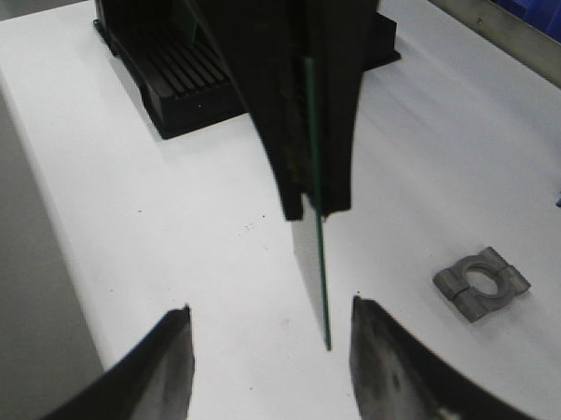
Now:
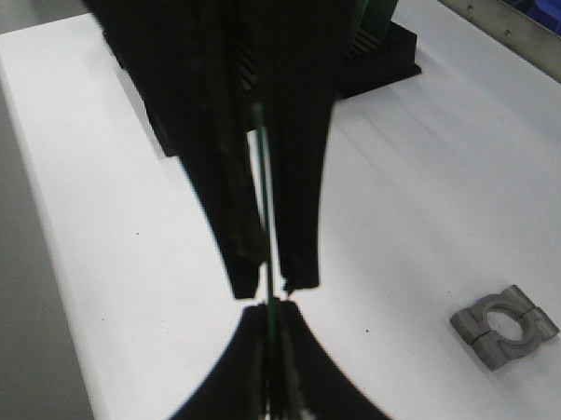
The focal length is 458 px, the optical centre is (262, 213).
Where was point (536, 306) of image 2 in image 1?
[509, 264]
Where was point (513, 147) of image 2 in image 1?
[486, 126]
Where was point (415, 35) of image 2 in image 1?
[394, 23]
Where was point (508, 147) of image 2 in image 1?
[481, 126]
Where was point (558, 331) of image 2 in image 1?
[529, 285]
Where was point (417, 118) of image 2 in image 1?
[397, 100]
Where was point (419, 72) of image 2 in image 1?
[399, 57]
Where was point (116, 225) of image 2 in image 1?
[118, 203]
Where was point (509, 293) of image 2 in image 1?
[485, 254]
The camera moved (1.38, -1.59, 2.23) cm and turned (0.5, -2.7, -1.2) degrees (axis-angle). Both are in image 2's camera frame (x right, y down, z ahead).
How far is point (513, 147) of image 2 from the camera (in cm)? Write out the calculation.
Same point in image 1: (486, 126)
Lens distortion: small
Corrected for the turn = (486, 126) rotated by (-0.5, 2.7, 1.2) degrees = (515, 133)
Disparity in y = 133 - 147 = -14 px
Pixels from centre = 133 - 213 = -80 px
Depth = (focal length × move down - pixels from centre × move ahead) / disparity = (458 × (-1.59) - (-80) × 2.23) / (-14) = (-728.22 - (-178.4)) / (-14) = -549.82 / (-14) = 39.3 cm
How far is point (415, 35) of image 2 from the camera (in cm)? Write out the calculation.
Same point in image 1: (394, 23)
Lens distortion: small
Corrected for the turn = (394, 23) rotated by (-0.5, 2.7, 1.2) degrees = (421, 28)
Disparity in y = 28 - 35 = -7 px, too small to triangulate
Depth by eye ≈ 44.1 cm
